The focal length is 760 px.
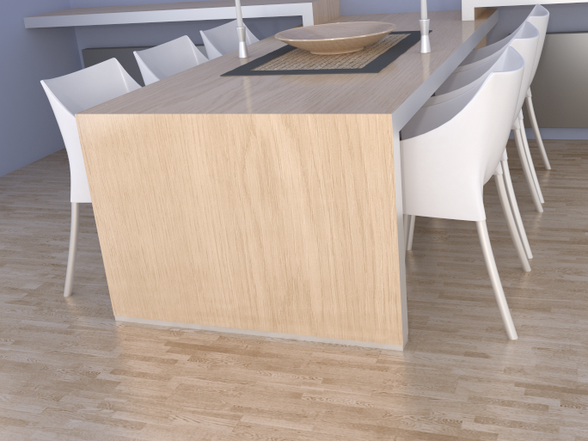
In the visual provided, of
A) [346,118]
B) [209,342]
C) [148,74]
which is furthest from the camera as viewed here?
[148,74]

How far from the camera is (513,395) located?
1.99 meters

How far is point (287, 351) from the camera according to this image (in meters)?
2.32

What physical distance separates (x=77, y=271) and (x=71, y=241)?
1.08 ft

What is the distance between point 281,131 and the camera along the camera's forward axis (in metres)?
2.13

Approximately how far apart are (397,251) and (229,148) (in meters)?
0.57

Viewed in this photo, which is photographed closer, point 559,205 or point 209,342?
point 209,342

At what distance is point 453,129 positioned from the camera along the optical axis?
2.12 meters

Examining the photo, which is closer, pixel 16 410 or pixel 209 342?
pixel 16 410

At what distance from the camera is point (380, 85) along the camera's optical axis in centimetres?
236

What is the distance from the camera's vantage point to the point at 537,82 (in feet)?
13.1

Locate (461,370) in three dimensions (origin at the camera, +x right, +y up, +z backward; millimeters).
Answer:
(469, -421, -2128)

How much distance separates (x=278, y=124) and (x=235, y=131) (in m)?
0.13

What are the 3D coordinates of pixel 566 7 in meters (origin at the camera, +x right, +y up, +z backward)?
(1.41, 1.11, -3.89)

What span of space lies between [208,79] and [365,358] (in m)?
1.16

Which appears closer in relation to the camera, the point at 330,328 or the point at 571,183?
the point at 330,328

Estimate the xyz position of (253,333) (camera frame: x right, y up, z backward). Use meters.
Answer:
(-0.13, -0.36, -2.43)

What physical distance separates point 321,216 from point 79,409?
2.82 feet

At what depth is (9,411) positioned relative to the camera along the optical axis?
216 cm

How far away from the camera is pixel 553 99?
4005 millimetres

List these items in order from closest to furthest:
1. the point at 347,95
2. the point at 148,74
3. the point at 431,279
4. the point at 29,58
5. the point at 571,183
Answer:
the point at 347,95, the point at 431,279, the point at 148,74, the point at 571,183, the point at 29,58

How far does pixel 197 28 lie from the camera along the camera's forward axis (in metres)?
4.69

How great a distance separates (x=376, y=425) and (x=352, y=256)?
19.5 inches
